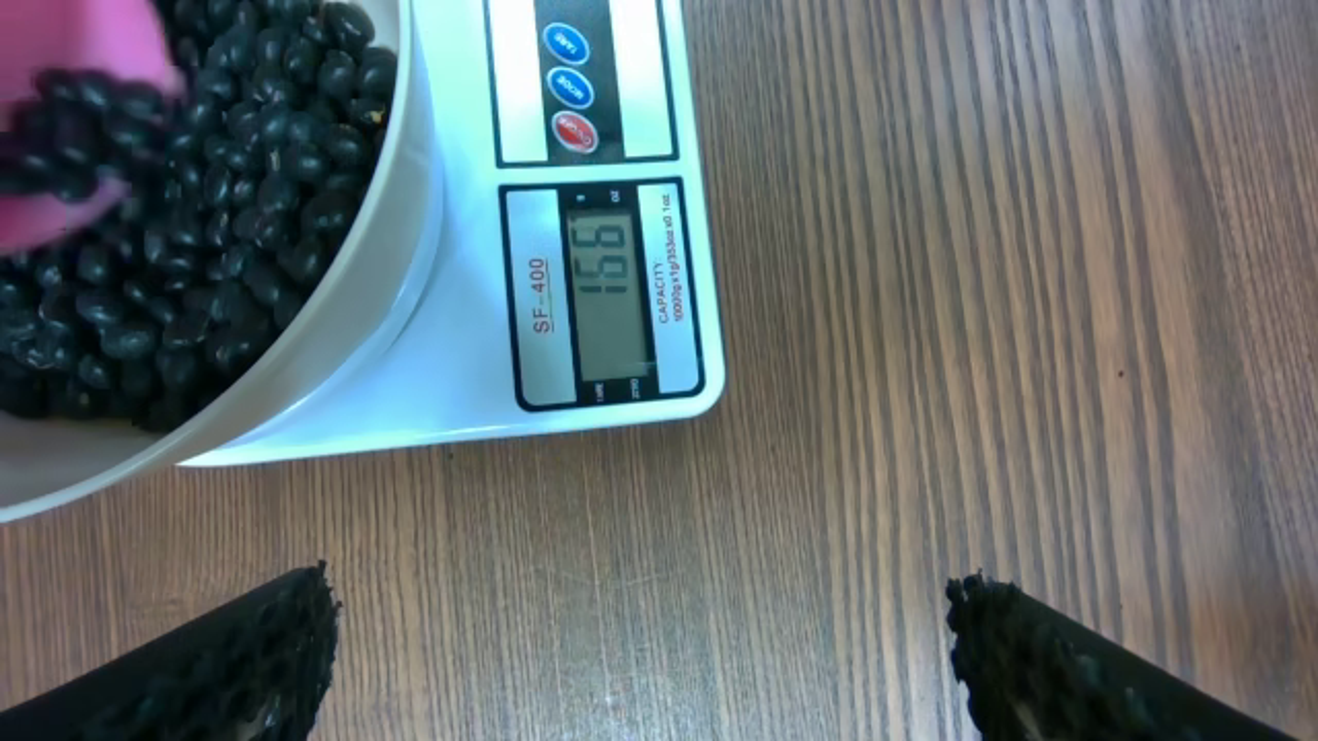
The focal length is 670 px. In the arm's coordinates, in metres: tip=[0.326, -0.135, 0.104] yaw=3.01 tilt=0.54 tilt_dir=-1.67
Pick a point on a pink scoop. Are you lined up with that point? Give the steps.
Pink scoop: at (75, 33)
Spot straight below the gripper: (664, 507)
Offset right in the image ≈ -0.130 m
Offset up in the image ≈ 0.110 m
Image right, in the arm's axes = (cos(yaw), sin(yaw)) = (cos(3.01), sin(3.01)) = (-0.991, 0.131)
Image up, in the arm's axes = (-sin(yaw), cos(yaw)) = (-0.131, -0.991)
Move = offset right · image right + offset up · image up = -0.130 · (-0.991, 0.131) + 0.110 · (-0.131, -0.991) = (0.114, -0.126) m
Goal = tip + move = (0.326, -0.135) + (0.114, -0.126) = (0.440, -0.261) m
Length of the move = √(0.114² + (-0.126)²) = 0.170 m
Lined up (within 0.02 m)? 0.170 ≥ 0.02, so no
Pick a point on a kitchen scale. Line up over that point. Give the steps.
Kitchen scale: at (550, 336)
Spot straight below the gripper: (664, 507)
Offset right in the image ≈ -0.034 m
Offset up in the image ≈ 0.052 m
Image right, in the arm's axes = (cos(yaw), sin(yaw)) = (cos(3.01), sin(3.01)) = (-0.991, 0.131)
Image up, in the arm's axes = (-sin(yaw), cos(yaw)) = (-0.131, -0.991)
Move = offset right · image right + offset up · image up = -0.034 · (-0.991, 0.131) + 0.052 · (-0.131, -0.991) = (0.027, -0.056) m
Goal = tip + move = (0.326, -0.135) + (0.027, -0.056) = (0.353, -0.191) m
Length of the move = √(0.027² + (-0.056)²) = 0.062 m
Lined up already (within 0.02 m)? 0.062 ≥ 0.02, so no
